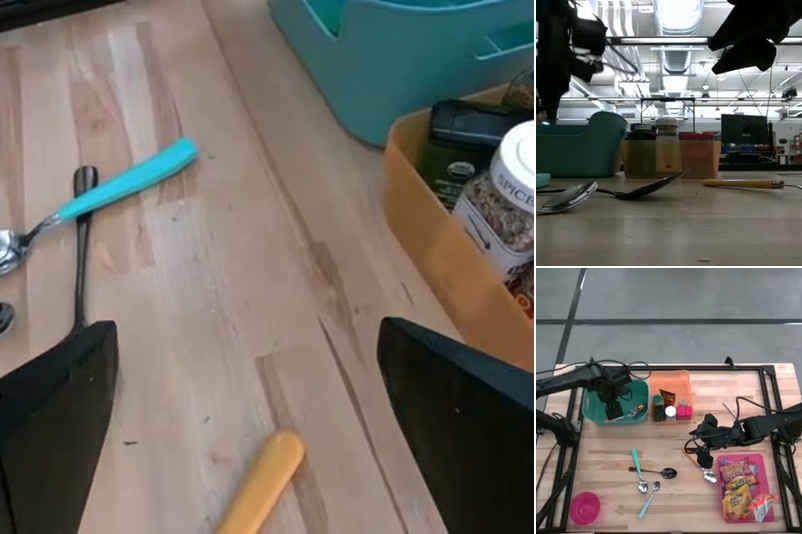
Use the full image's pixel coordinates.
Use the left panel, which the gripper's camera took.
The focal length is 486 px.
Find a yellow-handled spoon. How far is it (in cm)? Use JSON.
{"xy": [253, 482], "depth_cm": 23.9}
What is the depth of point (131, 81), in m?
0.43
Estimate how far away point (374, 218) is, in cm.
32.1
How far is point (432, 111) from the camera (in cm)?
25.4
